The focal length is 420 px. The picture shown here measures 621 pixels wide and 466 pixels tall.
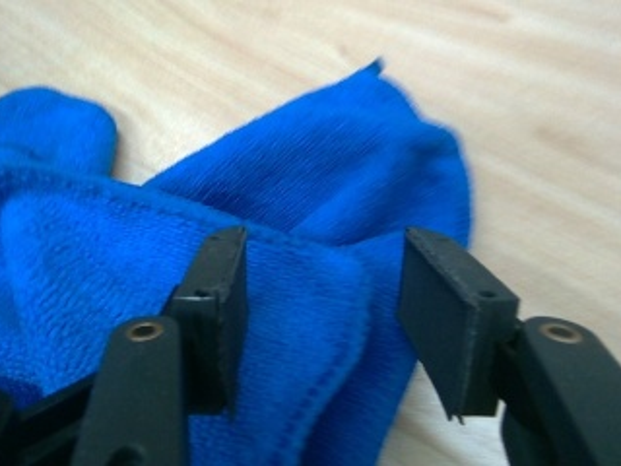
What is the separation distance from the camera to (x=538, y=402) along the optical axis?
0.058m

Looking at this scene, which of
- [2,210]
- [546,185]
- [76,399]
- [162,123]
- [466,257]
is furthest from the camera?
[162,123]

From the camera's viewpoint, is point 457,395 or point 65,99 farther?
point 65,99

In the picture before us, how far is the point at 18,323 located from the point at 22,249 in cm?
1.8

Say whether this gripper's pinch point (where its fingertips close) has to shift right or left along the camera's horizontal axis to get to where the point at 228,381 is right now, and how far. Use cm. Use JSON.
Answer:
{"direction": "left", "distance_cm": 1.8}

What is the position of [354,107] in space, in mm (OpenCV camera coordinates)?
(16, -46, 156)

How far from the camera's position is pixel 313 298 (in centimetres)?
10.7

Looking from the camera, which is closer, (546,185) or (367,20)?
(546,185)

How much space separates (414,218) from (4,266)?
0.118 meters

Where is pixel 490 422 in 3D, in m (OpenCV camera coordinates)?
(0.050, 0.053, 0.121)

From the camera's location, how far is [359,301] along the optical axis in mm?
105

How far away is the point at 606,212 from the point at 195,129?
0.158 metres

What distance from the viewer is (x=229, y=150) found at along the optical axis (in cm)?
14.6

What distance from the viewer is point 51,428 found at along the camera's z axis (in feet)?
0.192

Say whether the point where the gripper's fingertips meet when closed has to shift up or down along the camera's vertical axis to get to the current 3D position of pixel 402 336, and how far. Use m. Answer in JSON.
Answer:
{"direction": "down", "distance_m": 0.020}

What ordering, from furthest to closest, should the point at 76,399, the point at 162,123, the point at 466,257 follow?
the point at 162,123 > the point at 466,257 > the point at 76,399

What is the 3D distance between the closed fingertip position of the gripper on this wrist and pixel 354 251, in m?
0.015

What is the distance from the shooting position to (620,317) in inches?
5.13

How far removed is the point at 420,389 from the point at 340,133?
0.278ft

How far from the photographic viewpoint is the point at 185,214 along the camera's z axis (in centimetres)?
11.0

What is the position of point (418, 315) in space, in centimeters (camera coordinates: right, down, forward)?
(2.3, 1.8, 9.2)

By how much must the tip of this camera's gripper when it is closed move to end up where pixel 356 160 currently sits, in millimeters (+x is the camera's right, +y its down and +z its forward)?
(13, -31, 33)

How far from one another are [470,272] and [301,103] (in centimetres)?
10.0

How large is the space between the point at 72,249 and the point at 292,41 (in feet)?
0.479

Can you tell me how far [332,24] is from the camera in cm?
20.2

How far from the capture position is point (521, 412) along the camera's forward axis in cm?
6.6

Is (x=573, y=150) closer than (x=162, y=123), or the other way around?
(x=573, y=150)
